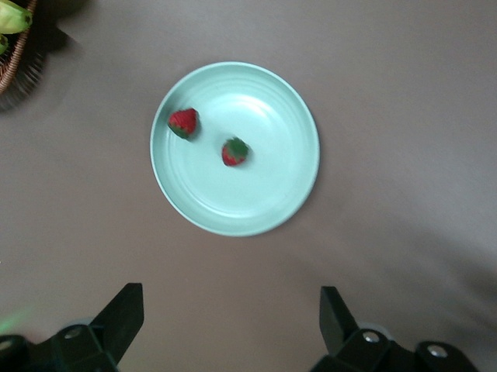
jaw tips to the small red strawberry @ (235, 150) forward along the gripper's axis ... 18 centimeters
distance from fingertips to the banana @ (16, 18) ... 38 centimeters
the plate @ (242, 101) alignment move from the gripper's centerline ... 0 centimeters to the right, 15 centimeters up
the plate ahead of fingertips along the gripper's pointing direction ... 20 centimeters
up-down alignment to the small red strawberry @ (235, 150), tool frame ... 9 centimeters up
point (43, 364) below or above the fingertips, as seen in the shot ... below
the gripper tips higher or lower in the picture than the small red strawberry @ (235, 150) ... lower
